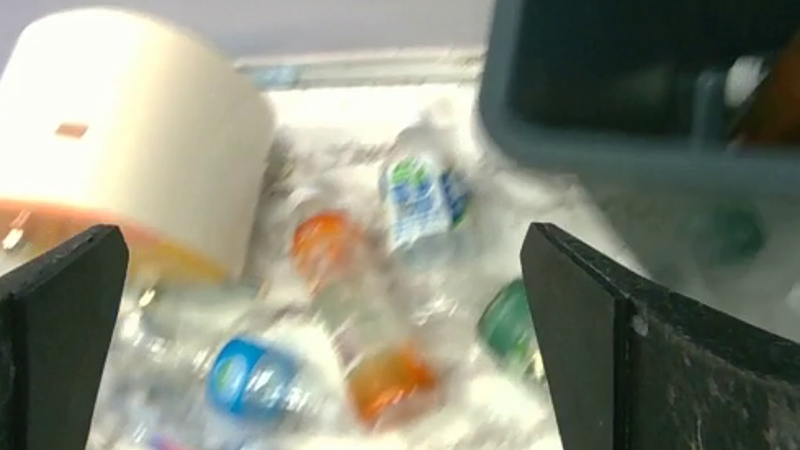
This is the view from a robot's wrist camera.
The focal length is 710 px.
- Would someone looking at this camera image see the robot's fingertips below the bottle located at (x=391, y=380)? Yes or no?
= no
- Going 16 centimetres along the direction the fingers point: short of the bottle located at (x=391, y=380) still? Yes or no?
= no
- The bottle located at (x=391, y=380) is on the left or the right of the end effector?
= right
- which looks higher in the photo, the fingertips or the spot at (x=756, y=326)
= the fingertips
